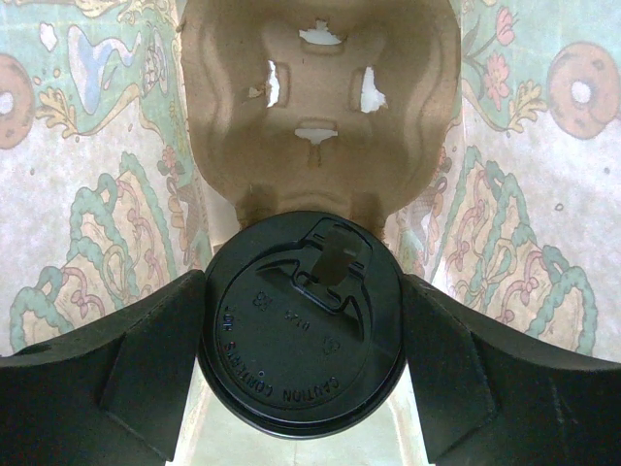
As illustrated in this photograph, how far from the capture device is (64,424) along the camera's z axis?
0.06m

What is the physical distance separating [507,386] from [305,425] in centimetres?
8.4

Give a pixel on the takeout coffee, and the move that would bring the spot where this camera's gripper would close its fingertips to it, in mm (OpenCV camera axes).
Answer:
(303,325), offset (1, 16, -8)

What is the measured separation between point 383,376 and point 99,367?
0.308ft

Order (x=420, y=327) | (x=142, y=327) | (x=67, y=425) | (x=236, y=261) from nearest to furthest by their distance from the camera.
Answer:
(x=67, y=425) → (x=142, y=327) → (x=420, y=327) → (x=236, y=261)

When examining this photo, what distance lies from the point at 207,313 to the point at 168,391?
3.6 centimetres

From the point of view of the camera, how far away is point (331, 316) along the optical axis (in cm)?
14.2

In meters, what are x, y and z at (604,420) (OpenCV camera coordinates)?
(0.039, 0.025, 0.050)

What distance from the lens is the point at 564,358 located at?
67 millimetres

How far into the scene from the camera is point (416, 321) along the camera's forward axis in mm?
120

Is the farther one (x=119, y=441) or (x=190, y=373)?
(x=190, y=373)

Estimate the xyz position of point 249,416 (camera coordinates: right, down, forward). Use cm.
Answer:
(-2.0, 6.4, 13.2)

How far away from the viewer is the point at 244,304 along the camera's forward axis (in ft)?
0.46

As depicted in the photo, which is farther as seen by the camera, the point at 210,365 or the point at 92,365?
the point at 210,365

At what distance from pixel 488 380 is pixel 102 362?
7.5 centimetres

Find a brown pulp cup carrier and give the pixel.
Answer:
(320,116)

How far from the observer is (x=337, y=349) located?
139 mm

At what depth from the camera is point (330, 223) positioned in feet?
0.50

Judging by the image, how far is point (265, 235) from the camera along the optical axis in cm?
15.2
